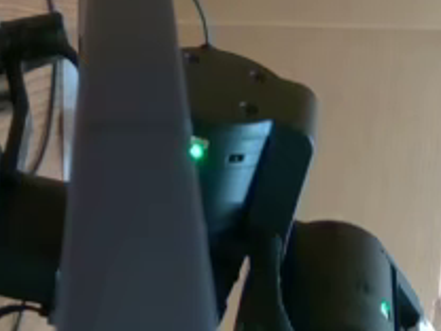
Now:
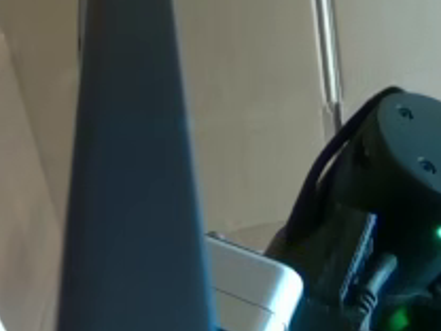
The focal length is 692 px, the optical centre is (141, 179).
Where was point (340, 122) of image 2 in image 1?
out of view
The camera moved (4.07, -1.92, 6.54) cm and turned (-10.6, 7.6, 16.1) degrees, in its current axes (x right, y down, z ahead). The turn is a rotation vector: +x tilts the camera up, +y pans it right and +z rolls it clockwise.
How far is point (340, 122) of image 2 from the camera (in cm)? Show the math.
In image 1: out of view, so can't triangulate
Depth ≈ 99.1 cm
